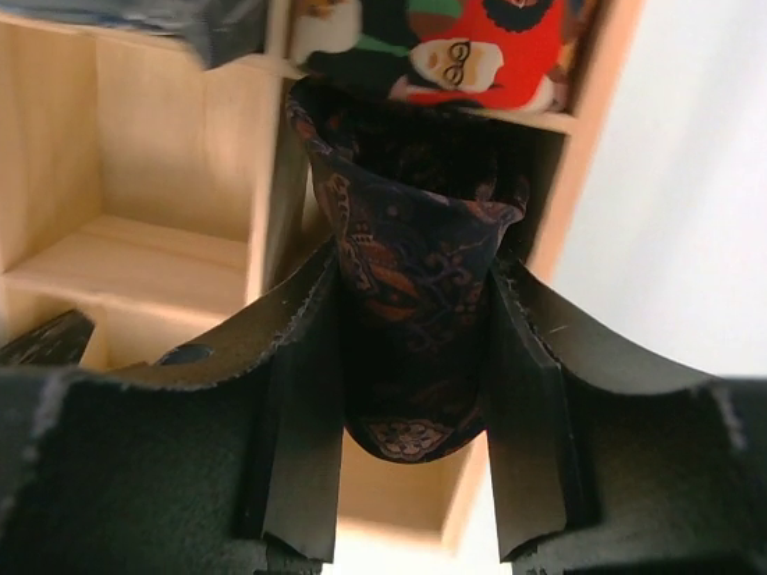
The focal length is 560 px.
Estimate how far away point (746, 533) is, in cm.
3.2
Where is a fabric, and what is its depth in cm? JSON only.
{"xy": [375, 153], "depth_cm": 12.4}
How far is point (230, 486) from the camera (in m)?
0.060
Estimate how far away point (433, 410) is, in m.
0.123
